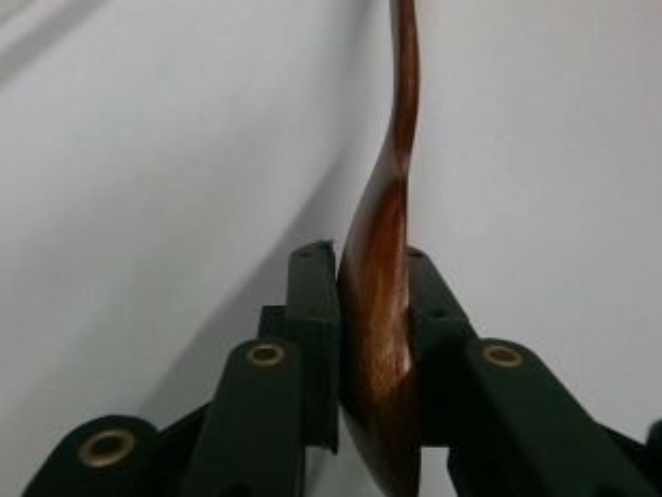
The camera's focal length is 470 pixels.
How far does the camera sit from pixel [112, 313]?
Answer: 12 centimetres
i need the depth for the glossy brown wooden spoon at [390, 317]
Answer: 8 centimetres
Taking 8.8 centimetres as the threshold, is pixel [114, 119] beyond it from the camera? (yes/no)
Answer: yes
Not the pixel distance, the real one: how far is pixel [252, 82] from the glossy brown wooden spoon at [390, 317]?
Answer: 10 centimetres
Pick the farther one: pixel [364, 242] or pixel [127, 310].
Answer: pixel [127, 310]
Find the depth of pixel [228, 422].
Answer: 6 centimetres
